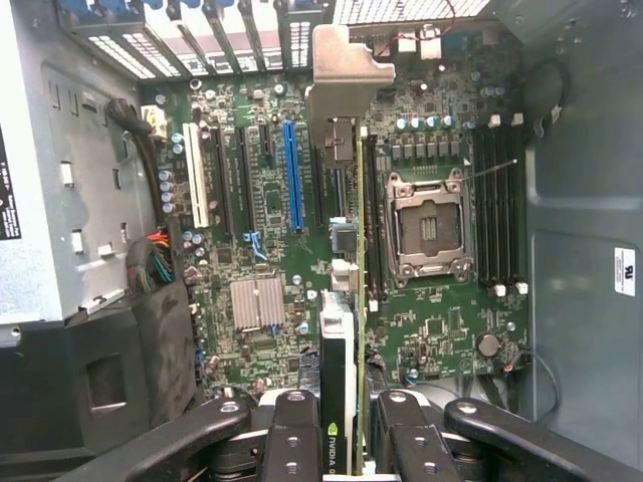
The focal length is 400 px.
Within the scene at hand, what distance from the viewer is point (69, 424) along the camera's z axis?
0.207 metres

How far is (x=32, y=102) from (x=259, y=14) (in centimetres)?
13.0

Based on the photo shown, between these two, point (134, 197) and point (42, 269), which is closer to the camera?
point (42, 269)

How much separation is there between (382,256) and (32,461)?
0.274 meters

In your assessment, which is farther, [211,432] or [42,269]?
[42,269]

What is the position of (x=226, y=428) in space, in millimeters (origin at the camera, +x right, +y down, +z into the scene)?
(-22, 42, 90)

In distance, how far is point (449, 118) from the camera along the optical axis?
0.336 meters

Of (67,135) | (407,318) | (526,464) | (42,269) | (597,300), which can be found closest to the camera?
(526,464)

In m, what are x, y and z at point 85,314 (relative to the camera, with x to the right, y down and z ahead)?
(-0.131, 0.039, 0.219)

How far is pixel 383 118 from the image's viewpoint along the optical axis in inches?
13.34

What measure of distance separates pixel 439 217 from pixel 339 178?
96 millimetres

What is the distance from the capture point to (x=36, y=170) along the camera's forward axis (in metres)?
0.194

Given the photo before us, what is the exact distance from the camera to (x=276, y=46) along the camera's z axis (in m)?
0.277

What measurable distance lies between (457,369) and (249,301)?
204 millimetres

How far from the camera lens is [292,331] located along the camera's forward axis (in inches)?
14.08

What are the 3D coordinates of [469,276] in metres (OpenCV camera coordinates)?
(0.136, 0.028, 0.360)

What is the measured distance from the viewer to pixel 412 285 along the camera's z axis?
35.8cm

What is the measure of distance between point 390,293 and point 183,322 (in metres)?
0.178

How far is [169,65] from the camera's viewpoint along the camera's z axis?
0.295 metres

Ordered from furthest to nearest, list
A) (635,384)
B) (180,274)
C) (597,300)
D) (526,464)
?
(180,274)
(597,300)
(635,384)
(526,464)

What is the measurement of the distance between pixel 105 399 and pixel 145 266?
9.2 cm

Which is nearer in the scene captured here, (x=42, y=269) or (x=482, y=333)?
(x=42, y=269)

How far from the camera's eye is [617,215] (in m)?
0.254
